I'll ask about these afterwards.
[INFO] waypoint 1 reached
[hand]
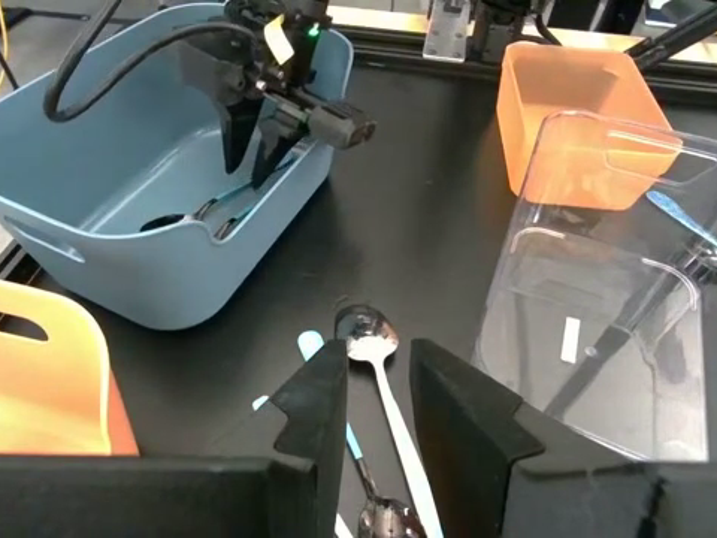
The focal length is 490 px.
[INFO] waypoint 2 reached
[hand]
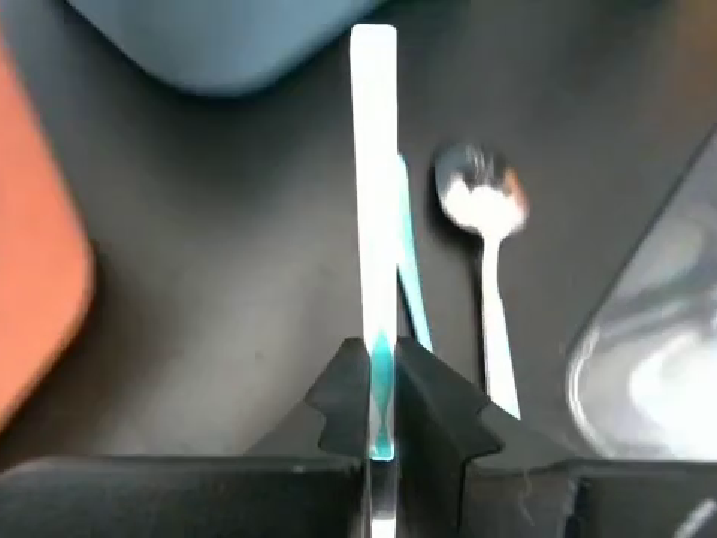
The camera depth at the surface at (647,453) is 0.20 m.
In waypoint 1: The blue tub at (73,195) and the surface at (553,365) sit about 0.40 m from each other.
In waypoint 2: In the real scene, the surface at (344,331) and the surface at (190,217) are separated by 0.08 m, point to point.
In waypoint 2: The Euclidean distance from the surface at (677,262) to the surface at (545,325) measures 0.08 m.
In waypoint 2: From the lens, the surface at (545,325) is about 0.22 m away.
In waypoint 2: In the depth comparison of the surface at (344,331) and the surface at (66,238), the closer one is the surface at (66,238).
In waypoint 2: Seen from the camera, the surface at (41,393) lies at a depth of 0.17 m.
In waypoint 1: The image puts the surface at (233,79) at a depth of 0.31 m.
